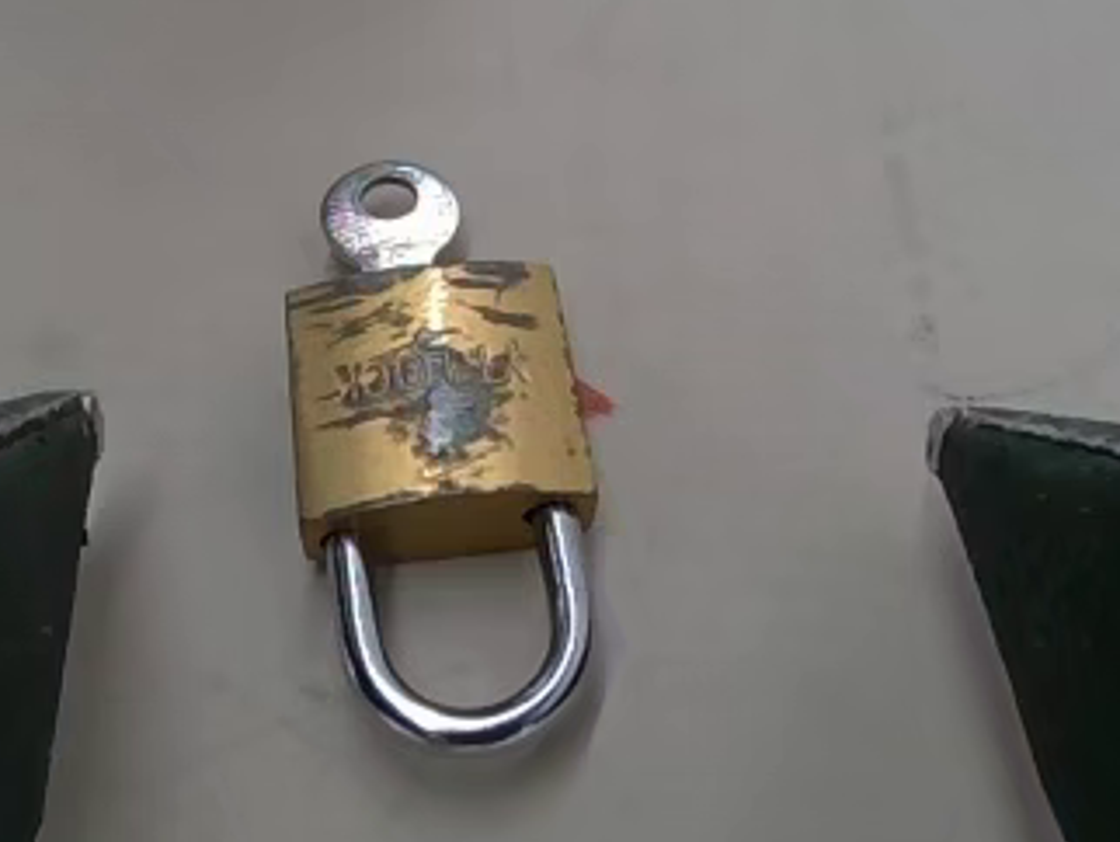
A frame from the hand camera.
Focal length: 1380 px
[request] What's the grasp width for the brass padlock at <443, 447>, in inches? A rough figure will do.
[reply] 1 inch.
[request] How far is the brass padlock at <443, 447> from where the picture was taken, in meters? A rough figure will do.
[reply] 0.11 meters.
